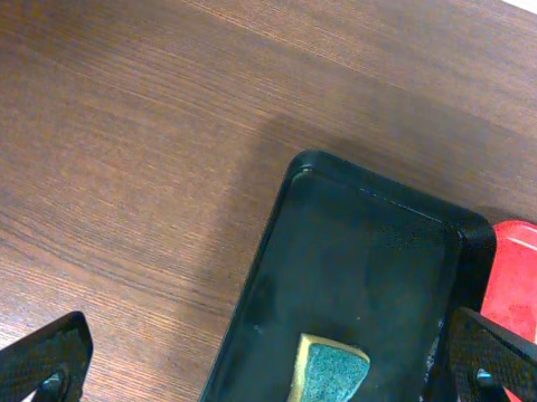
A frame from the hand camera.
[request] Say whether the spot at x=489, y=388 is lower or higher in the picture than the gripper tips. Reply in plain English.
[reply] The spot at x=489, y=388 is lower in the picture.
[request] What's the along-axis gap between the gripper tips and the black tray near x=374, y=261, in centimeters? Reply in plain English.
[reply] Estimated 20.2 centimeters.
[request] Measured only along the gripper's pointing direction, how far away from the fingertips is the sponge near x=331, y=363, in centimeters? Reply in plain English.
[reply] Still 12.7 centimeters.
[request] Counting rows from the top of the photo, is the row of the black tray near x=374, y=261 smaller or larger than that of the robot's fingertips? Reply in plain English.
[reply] The row number is smaller for the black tray near x=374, y=261.
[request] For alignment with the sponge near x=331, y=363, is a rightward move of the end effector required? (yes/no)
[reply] Yes.
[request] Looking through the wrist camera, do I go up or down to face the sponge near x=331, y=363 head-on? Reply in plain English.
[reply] I'd say down.
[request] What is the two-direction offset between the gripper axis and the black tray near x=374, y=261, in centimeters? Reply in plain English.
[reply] Shift 9.4 centimeters to the right and 12.2 centimeters down.
